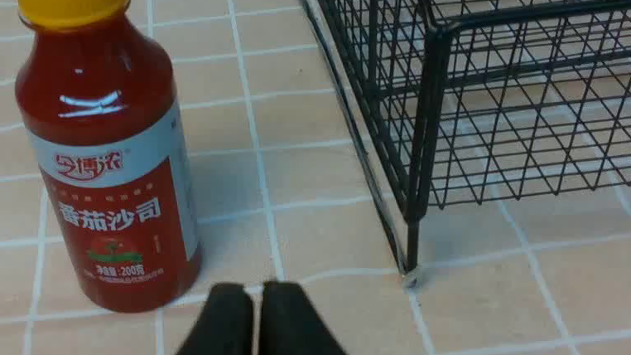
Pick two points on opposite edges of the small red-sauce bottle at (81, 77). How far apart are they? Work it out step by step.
Actual size ≈ 4.8 cm
Opposite edges: (15, 87), (171, 64)
Apparent size = sqrt((171 - 15)^2 + (87 - 64)^2) = 158 px
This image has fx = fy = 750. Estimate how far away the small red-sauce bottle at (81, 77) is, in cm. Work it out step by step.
Distance from the camera = focal length * actual size / apparent size = 750 * 4.8 / 158 = 22.8 cm
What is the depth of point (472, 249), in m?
0.298
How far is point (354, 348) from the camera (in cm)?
26.8
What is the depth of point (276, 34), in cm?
41.8
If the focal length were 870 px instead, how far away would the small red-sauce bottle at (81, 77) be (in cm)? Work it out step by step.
Distance from the camera = focal length * actual size / apparent size = 870 * 4.8 / 158 = 26.4 cm
